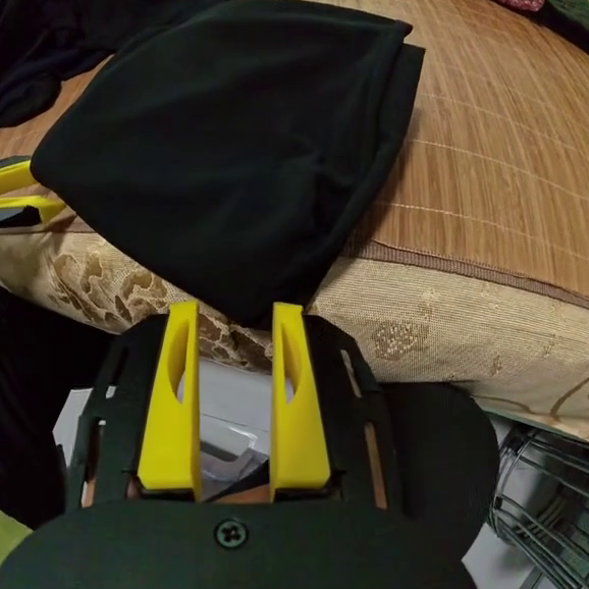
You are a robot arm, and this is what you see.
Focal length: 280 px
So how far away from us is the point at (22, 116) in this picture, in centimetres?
Roughly 28.2 centimetres
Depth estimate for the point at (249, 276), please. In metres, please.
Roughly 0.177 metres
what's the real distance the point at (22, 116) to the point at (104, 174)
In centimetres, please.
Roughly 39.8 centimetres
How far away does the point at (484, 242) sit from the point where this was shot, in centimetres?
Roughly 18.6 centimetres
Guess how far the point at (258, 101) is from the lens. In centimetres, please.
Roughly 17.7 centimetres
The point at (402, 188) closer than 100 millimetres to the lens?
No
